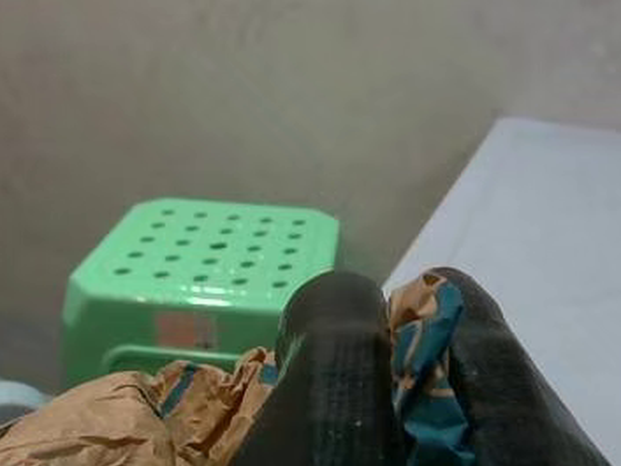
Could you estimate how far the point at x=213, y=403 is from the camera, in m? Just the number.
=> 0.108
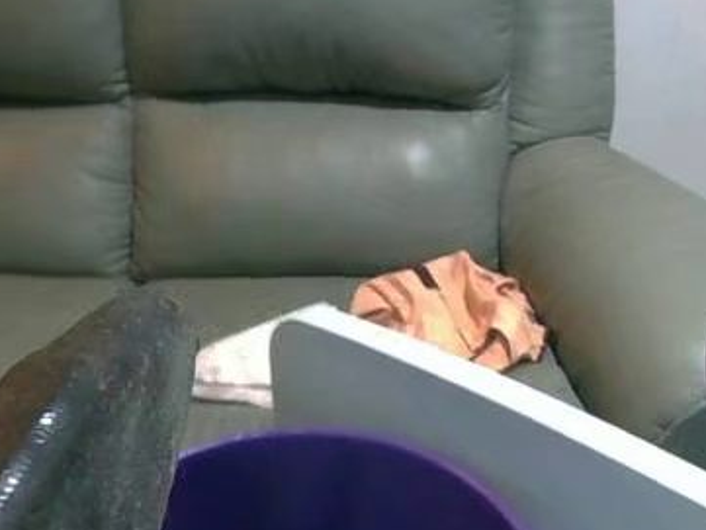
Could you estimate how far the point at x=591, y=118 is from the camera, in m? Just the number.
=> 1.153
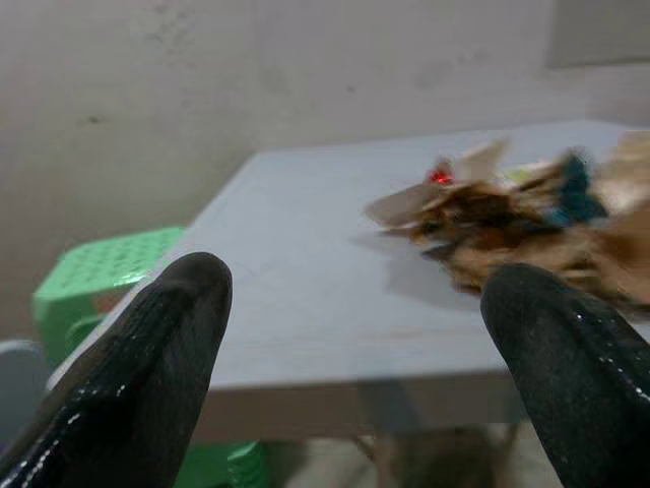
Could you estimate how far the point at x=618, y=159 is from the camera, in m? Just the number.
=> 0.362
